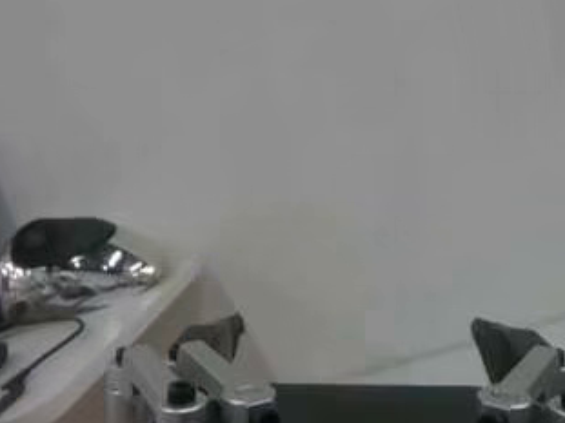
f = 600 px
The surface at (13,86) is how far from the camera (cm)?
77

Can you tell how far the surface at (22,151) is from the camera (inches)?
31

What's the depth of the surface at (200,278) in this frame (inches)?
31

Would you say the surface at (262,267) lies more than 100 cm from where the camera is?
no

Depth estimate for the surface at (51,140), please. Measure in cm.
78

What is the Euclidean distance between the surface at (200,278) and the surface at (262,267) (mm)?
83

